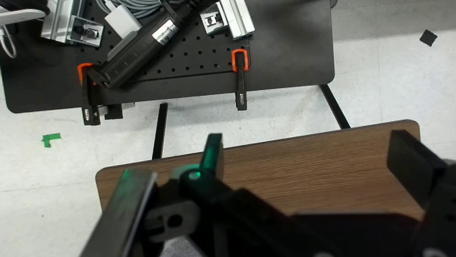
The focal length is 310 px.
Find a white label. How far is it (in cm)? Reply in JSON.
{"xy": [165, 32], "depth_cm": 50.6}
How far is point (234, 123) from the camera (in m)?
1.278
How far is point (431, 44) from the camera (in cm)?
126.7
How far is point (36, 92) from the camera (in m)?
0.555
